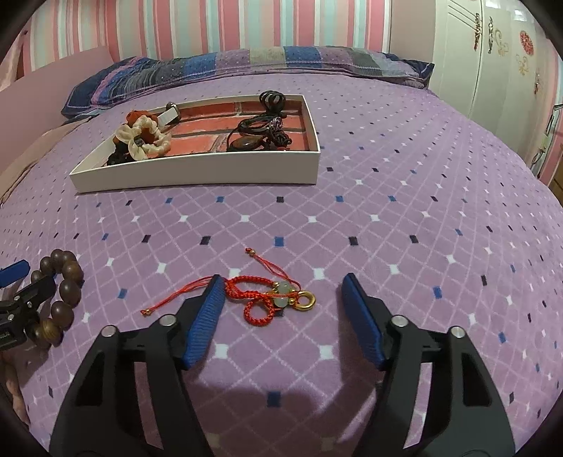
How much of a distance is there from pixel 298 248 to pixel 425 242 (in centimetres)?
10.3

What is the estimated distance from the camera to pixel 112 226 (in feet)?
0.530

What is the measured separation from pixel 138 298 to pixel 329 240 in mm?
137

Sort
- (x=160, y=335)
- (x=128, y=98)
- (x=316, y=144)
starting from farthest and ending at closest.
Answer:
(x=128, y=98) → (x=316, y=144) → (x=160, y=335)

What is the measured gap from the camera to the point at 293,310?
0.113 metres

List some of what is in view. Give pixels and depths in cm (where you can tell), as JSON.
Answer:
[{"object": "bed", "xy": [422, 211], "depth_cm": 16.9}, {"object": "red cord bracelet", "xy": [270, 299]}]

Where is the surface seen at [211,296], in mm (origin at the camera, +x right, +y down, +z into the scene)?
(-33, 34, 95)

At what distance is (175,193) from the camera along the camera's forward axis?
0.636ft

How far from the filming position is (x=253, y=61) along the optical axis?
2.575 ft

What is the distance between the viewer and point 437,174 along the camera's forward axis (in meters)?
0.217

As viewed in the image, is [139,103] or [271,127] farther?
[139,103]

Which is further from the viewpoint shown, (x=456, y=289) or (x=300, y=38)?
(x=300, y=38)

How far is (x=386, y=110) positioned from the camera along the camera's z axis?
40.0cm

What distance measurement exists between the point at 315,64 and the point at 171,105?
0.793 meters

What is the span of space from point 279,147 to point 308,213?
0.362ft

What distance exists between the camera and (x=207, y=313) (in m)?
0.088

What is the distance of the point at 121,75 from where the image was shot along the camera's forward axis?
2.739 ft

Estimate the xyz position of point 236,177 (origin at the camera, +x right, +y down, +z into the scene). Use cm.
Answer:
(-4.1, -4.3, 19.7)
